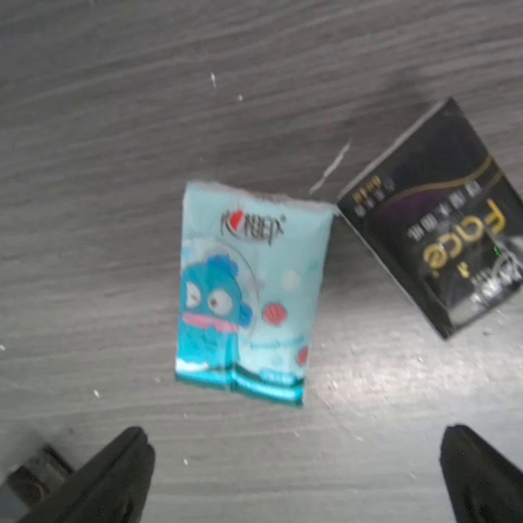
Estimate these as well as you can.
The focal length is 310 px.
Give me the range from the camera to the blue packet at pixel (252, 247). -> That's 10.4 centimeters.
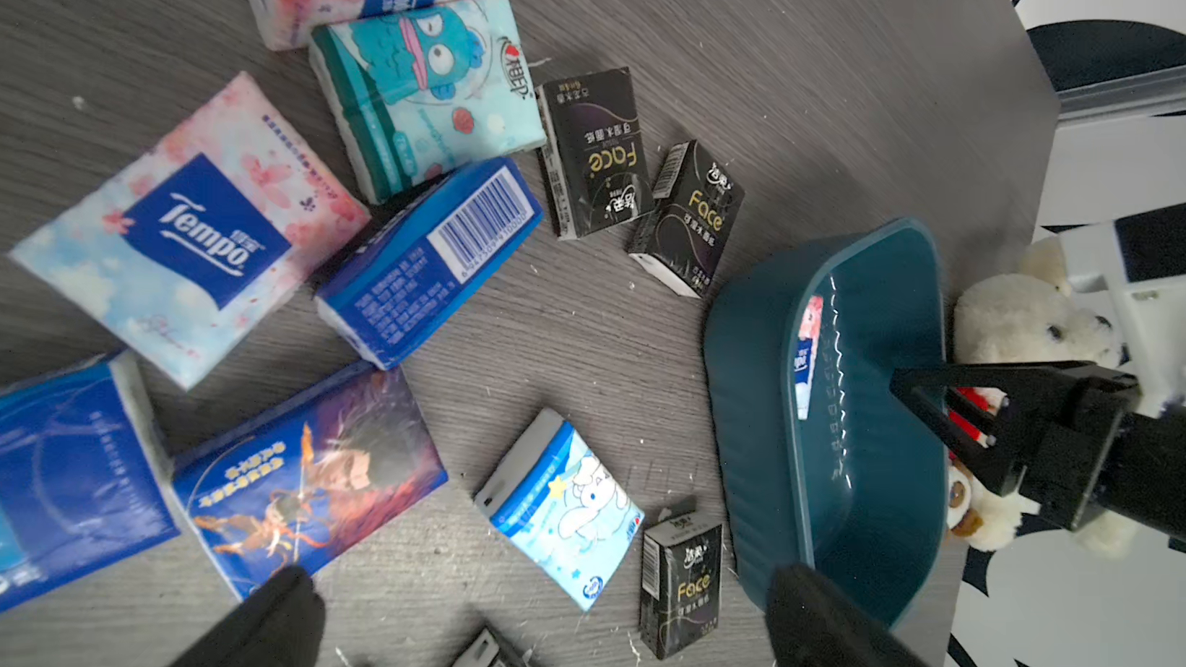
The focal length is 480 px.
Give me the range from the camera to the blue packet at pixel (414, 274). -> That's 14.8 centimeters.
